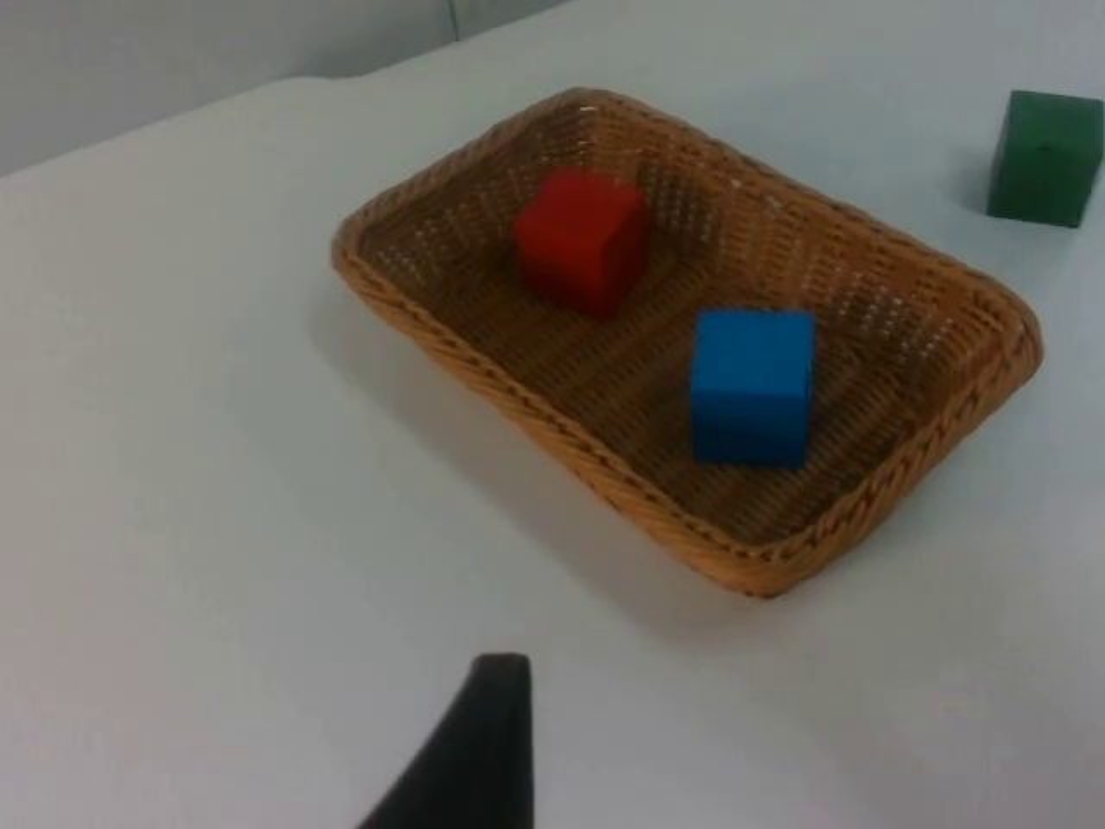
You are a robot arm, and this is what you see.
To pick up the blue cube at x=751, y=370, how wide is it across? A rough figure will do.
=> Something like 5 centimeters.
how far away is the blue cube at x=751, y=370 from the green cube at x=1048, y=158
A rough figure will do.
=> It comes to 23 centimeters.
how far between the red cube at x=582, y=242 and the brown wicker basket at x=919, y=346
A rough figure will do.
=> Looks like 17 centimeters.
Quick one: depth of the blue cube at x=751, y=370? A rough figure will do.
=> The camera is 45 centimeters from the blue cube at x=751, y=370.
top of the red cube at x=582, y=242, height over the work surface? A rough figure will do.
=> It reaches 6 centimeters.
